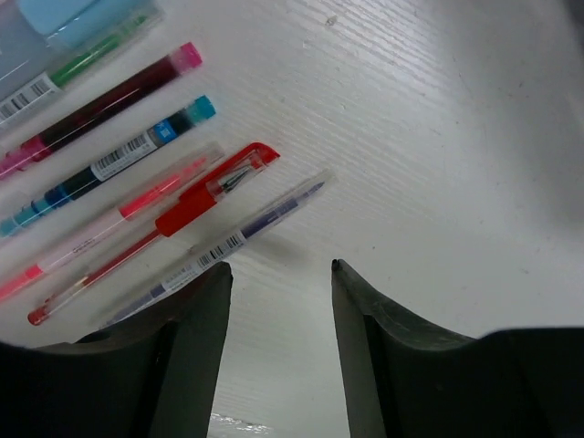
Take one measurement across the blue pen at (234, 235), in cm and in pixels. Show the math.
True size ≈ 13.8 cm
Opposite edges: (107, 321), (331, 171)
Size in the image = √((331 - 107)² + (321 - 171)²) = 270 px
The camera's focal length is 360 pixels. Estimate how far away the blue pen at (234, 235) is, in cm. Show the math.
Distance from the camera = focal length · true size / size in the image = 360 · 13.8 / 270 = 18.4 cm
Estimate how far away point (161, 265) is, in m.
0.18
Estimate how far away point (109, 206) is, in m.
0.17
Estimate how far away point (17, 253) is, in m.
0.17
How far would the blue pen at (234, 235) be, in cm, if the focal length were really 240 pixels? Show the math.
Distance from the camera = focal length · true size / size in the image = 240 · 13.8 / 270 = 12.3 cm
